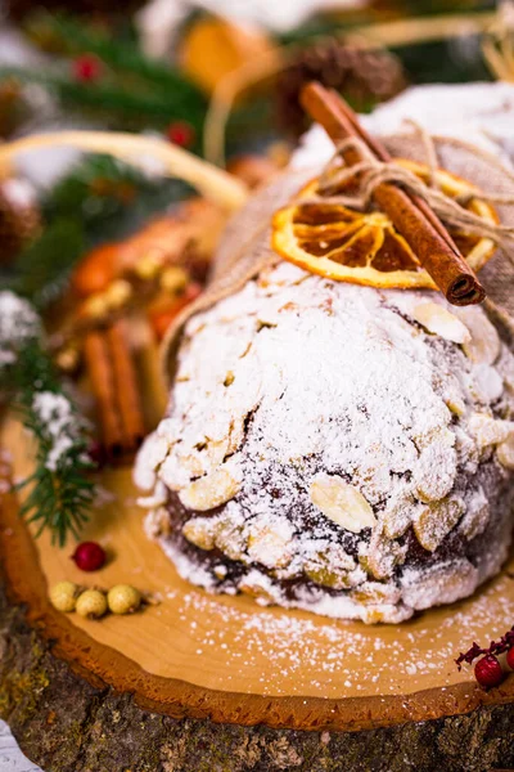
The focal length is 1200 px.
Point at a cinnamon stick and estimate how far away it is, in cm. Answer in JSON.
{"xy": [401, 209], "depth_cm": 35.6}
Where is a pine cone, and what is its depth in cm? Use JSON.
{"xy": [339, 76], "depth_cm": 49.3}
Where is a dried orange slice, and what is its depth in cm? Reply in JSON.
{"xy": [368, 238], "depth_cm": 36.0}
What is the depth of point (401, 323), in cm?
34.5
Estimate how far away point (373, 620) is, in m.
0.342
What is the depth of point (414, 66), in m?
0.579
